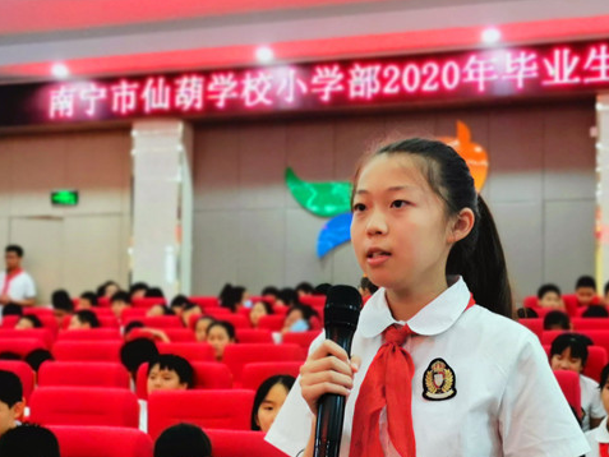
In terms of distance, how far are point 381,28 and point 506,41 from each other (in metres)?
1.21

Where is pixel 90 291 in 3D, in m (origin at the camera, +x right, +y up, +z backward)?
(-2.37, -0.70, -10.45)

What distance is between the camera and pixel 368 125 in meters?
10.2

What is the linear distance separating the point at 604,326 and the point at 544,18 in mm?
3644

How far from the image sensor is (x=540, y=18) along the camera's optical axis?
8.43m

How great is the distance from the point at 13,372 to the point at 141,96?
6.66 metres

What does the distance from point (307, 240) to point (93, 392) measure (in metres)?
6.78

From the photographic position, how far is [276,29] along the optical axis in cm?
931

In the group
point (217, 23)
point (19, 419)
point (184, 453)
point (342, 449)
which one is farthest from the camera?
point (217, 23)

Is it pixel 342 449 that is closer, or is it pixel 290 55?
pixel 342 449

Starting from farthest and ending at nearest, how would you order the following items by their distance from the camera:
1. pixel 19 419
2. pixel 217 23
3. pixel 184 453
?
pixel 217 23 → pixel 19 419 → pixel 184 453

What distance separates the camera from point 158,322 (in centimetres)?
685

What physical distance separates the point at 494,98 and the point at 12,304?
5.09 metres

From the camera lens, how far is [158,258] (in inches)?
410

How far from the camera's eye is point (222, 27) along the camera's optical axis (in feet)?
31.1

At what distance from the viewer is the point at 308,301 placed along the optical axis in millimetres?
8086

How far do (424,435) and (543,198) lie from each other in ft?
29.2

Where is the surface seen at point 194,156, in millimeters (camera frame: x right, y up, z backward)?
(-1258, 820, -10922)

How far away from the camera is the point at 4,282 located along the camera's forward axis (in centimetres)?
1108

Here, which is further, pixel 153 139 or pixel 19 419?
pixel 153 139

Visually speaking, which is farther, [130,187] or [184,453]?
[130,187]

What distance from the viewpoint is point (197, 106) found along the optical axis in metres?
10.1

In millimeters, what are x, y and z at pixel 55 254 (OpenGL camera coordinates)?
(-2982, -321, -11361)
